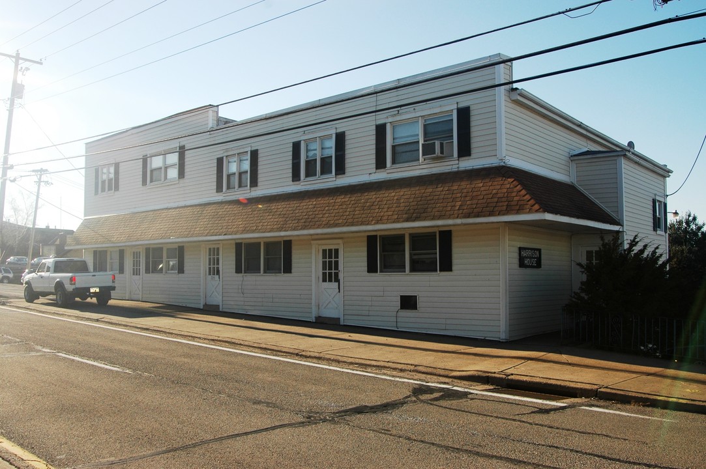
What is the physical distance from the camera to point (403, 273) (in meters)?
15.3

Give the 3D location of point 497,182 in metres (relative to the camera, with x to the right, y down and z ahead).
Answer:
(3.41, -1.23, 13.68)

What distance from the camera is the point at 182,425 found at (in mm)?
6641

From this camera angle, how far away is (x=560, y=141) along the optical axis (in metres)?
17.1

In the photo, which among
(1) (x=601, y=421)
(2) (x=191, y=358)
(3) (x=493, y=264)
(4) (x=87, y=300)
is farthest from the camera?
(4) (x=87, y=300)

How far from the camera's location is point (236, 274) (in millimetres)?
19922

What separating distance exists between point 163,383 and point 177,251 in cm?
1385

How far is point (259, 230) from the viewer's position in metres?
17.9

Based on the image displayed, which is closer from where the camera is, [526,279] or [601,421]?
[601,421]

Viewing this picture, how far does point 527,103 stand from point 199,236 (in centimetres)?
1142

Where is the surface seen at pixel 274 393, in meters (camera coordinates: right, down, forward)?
(-1.13, 2.29, 8.28)

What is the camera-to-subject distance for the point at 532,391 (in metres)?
9.05

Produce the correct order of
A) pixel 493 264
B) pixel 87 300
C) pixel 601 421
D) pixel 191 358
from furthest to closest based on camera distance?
pixel 87 300 > pixel 493 264 > pixel 191 358 > pixel 601 421

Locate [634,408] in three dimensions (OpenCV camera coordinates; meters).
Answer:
(3.83, 2.36, 7.85)

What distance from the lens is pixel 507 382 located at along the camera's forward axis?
30.7 feet

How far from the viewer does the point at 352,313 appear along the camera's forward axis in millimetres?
16547

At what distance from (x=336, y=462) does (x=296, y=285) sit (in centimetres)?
1272

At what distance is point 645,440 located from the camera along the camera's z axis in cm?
622

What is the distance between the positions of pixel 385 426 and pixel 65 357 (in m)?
7.21

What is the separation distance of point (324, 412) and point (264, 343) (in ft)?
20.0

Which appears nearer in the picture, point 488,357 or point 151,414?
point 151,414

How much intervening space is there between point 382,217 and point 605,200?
22.5ft
